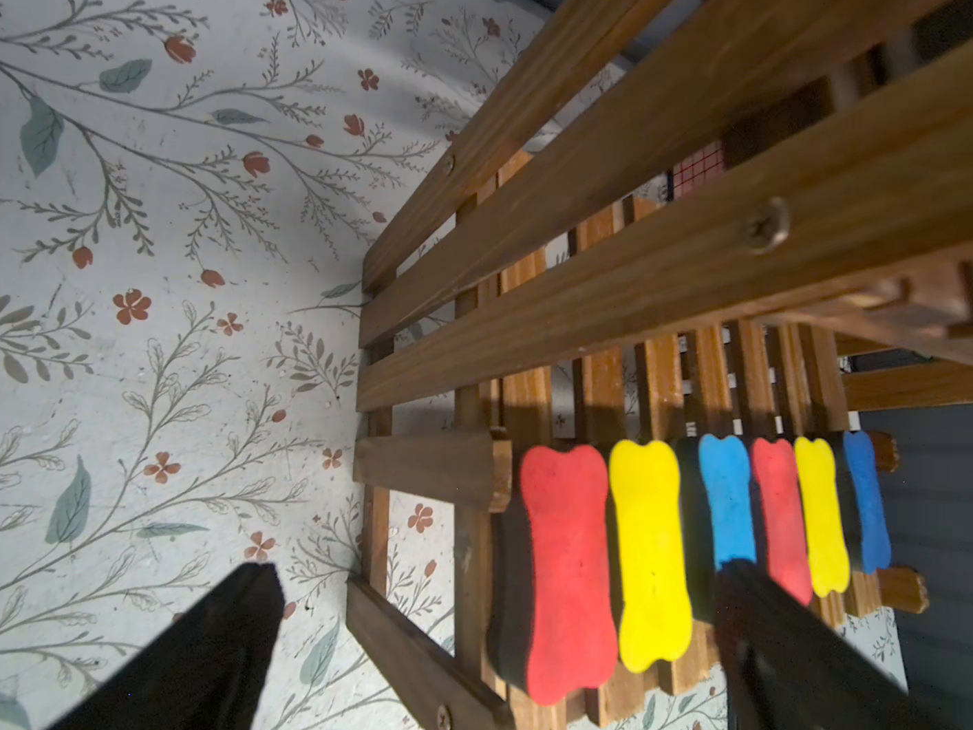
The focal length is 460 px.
How far must the end effector move forward until its tips are level with the yellow eraser at 643,466?
a: 122 mm b: 39 mm c: 22 mm d: 69 mm
d
teleop check: sideways distance from claw to the yellow eraser at 643,466?
a: 58 mm to the right b: 58 mm to the left
a
